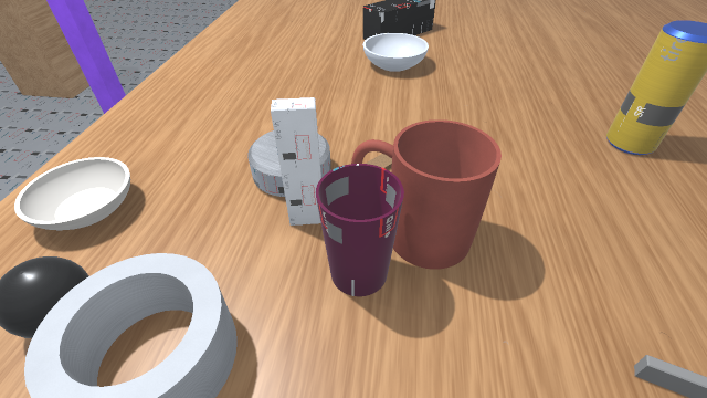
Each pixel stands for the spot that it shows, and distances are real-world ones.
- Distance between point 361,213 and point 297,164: 6.7 cm
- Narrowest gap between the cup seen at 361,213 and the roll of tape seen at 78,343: 7.9 cm
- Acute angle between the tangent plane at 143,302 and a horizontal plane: 90 degrees
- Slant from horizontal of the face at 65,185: 48 degrees
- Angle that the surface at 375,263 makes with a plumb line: 4 degrees
